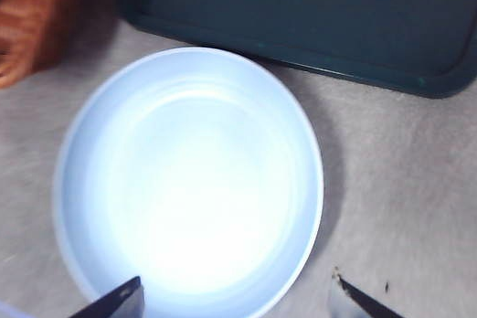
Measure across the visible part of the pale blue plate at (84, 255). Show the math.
True size ≈ 19.7 cm
Edge pixels: (76, 117), (302, 269)
Size in pixels = √((302 - 76)² + (269 - 117)²) = 272 px
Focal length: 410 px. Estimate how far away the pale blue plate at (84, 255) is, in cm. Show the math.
Depth = focal length · true size / size in pixels = 410 · 19.7 / 272 = 29.7 cm
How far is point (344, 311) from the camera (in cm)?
11.7
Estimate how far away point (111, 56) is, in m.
0.333
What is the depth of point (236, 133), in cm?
29.8
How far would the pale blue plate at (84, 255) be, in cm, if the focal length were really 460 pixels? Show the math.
Depth = focal length · true size / size in pixels = 460 · 19.7 / 272 = 33.3 cm
